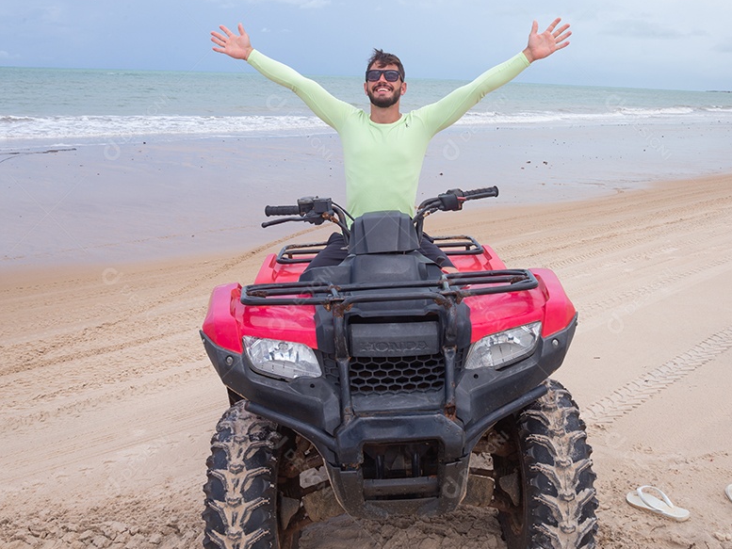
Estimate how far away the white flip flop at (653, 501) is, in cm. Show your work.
Edge pixels: (626, 493), (689, 514)
Physical size: about 29.7 cm
Size in pixels = sqrt((689 - 626)^2 + (514 - 493)^2) = 66 px
Focal length: about 680 px
Distance from the camera = focal length * physical size / size in pixels = 680 * 29.7 / 66 = 306.0 cm
